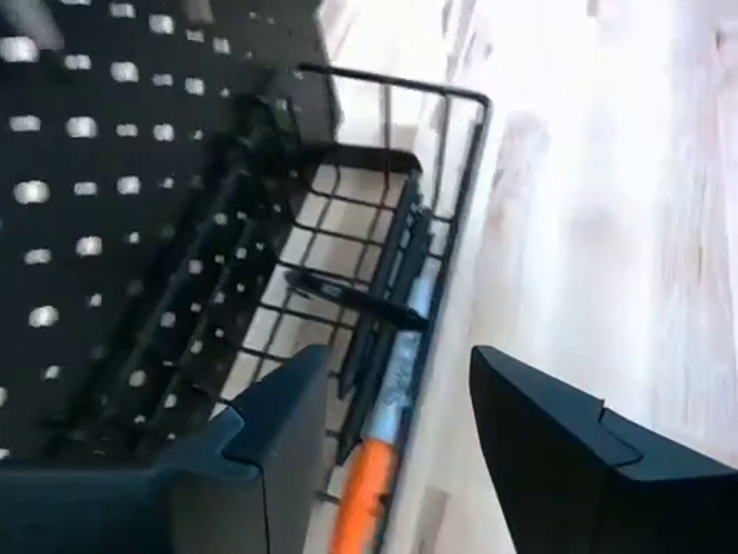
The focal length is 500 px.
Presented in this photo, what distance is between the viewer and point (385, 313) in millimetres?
236

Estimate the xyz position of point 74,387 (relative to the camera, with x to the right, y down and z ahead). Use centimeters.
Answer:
(-9.4, 3.5, 15.4)

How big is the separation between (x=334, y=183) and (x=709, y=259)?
0.714ft

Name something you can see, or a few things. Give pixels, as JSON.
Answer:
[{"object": "black wire basket", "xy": [378, 300]}]

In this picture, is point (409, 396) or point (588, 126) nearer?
point (409, 396)

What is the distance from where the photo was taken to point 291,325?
26.7 centimetres

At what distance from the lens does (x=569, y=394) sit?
0.080 m

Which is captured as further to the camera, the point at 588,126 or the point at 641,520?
the point at 588,126

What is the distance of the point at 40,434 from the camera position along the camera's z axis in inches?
5.65

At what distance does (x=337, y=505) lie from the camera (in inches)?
8.98

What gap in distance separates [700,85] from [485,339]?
24.0 centimetres

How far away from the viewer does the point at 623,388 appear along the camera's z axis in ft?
0.793

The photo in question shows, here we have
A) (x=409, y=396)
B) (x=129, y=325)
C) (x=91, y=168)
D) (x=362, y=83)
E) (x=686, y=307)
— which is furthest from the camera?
(x=362, y=83)

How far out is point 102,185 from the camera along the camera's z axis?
15.3 cm

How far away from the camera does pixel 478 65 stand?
37.7 centimetres

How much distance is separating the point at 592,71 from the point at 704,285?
0.586 ft

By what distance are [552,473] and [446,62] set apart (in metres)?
0.370

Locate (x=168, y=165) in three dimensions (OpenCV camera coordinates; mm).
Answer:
(-74, -41, 181)
